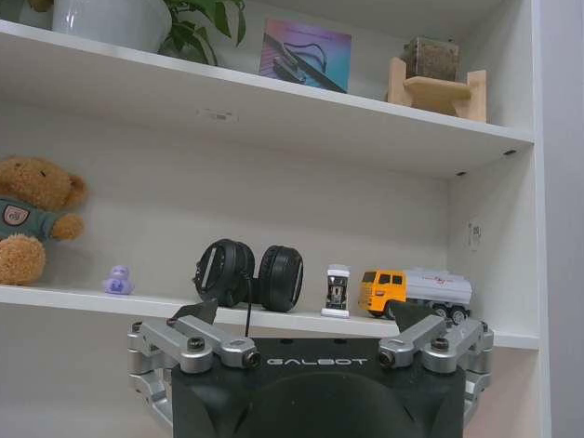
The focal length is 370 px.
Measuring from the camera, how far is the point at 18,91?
63.2 cm

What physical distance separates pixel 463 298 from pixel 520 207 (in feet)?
0.61

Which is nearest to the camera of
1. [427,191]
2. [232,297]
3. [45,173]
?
[232,297]

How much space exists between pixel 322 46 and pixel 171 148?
0.35 metres

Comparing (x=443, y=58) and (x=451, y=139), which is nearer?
(x=451, y=139)

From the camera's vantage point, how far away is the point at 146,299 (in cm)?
48.4

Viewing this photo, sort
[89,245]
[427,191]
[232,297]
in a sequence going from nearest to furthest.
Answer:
[232,297]
[89,245]
[427,191]

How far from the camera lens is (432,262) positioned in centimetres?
80.9

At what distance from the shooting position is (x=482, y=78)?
69.8 centimetres

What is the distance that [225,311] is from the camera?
47.5cm

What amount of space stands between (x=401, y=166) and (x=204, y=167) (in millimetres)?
420

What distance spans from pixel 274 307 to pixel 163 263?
28.1 cm

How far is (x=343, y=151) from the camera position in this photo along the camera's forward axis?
740mm

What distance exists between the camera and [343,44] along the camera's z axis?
65.9 cm

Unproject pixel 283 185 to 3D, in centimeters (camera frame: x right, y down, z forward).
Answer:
(-1.9, -7.0, 76.6)

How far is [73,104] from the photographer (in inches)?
25.89

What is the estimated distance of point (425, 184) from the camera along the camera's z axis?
0.84 m

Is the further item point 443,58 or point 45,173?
point 443,58

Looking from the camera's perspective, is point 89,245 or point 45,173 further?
point 89,245

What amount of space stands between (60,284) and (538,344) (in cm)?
80.4

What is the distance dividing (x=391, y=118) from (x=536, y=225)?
29.6cm

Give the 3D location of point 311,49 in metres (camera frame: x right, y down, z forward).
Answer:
(0.033, -0.299, 0.645)

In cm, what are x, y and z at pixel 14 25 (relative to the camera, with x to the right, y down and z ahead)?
(-36.9, -25.8, 47.9)
